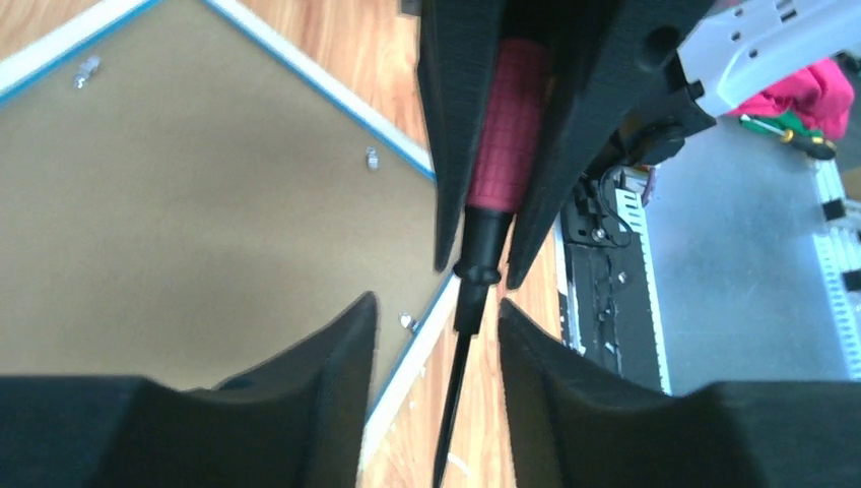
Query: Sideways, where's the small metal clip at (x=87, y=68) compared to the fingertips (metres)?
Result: left by 0.244
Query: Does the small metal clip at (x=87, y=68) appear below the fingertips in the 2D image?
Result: no
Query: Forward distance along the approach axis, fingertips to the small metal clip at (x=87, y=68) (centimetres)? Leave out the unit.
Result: 20.0
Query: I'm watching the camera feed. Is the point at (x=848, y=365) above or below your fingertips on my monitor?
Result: below
